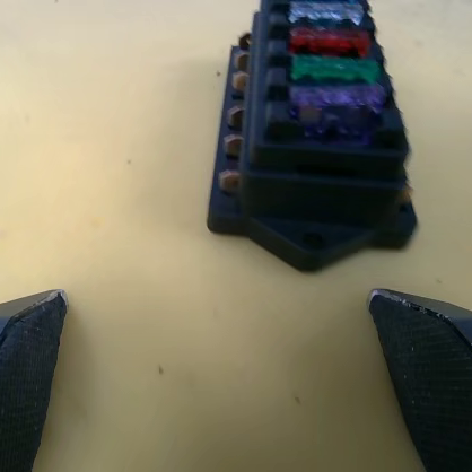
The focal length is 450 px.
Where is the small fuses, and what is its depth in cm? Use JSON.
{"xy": [334, 69], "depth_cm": 10.9}
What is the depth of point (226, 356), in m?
0.099
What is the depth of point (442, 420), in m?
0.075
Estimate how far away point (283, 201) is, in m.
0.110
